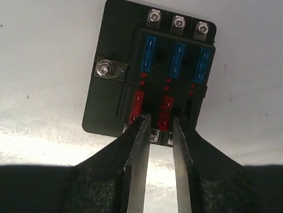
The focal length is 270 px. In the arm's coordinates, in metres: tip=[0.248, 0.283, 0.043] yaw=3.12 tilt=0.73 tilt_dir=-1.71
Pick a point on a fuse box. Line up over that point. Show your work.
Fuse box: at (158, 77)
Spot straight below the gripper: (155, 117)
Gap right in the image ≈ 0.001 m
Gap up in the image ≈ 0.024 m
Image right, in the arm's axes = (cos(yaw), sin(yaw)) = (cos(3.12), sin(3.12)) = (-1.000, 0.022)
Image up, in the arm's axes = (-sin(yaw), cos(yaw)) = (-0.022, -1.000)
Move = gap right · image right + gap up · image up = 0.001 · (-1.000, 0.022) + 0.024 · (-0.022, -1.000) = (-0.002, -0.024) m
Target = tip + move = (0.248, 0.283) + (-0.002, -0.024) = (0.246, 0.259) m
Length of the move = √((-0.002)² + (-0.024)²) = 0.024 m
Lined up already (within 0.02 m)? 0.024 ≥ 0.02, so no
